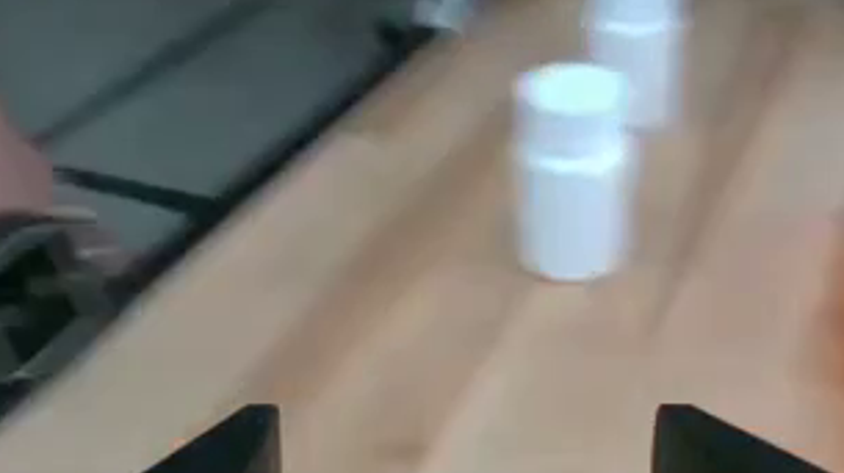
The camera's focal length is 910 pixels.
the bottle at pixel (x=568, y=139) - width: 40 millimeters
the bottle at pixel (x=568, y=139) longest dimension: 76 millimeters
